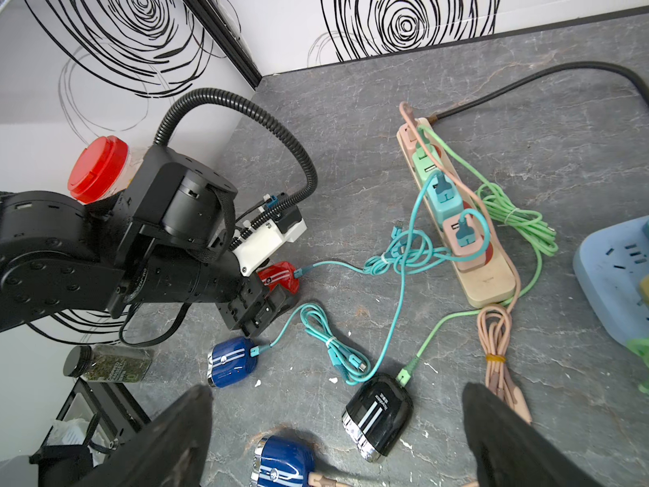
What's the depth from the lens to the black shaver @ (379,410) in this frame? Looks like 26.7 cm.
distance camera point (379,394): Maybe 27.3 cm.
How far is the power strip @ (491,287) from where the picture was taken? Approximately 26.1 cm.
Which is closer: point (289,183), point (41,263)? Point (41,263) is in front.
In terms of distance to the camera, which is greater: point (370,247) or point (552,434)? Point (370,247) is more distant.
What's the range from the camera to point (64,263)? About 18.5 cm from the camera.
